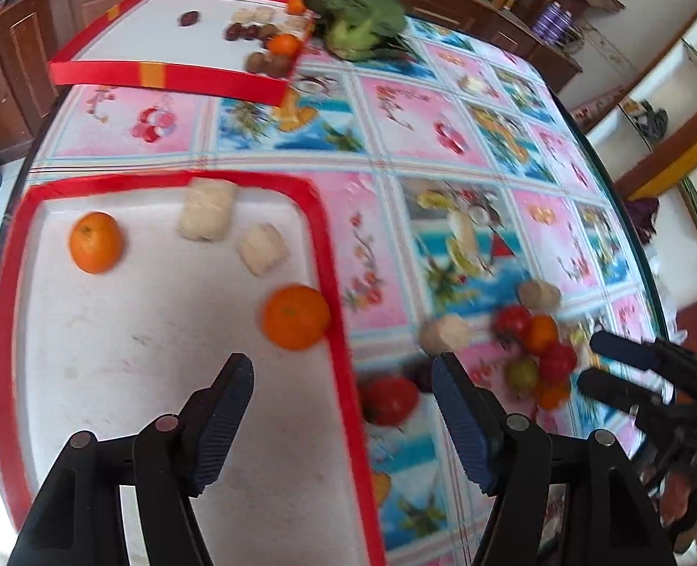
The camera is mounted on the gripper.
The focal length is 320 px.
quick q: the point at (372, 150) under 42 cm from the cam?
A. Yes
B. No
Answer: A. Yes
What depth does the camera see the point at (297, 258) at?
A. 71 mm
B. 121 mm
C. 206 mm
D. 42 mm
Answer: C. 206 mm
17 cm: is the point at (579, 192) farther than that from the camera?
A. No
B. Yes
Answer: B. Yes
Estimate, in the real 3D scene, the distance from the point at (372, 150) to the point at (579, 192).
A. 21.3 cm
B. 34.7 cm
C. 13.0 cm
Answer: B. 34.7 cm
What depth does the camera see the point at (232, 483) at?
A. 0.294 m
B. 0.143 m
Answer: B. 0.143 m
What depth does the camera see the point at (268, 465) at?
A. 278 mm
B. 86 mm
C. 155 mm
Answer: C. 155 mm
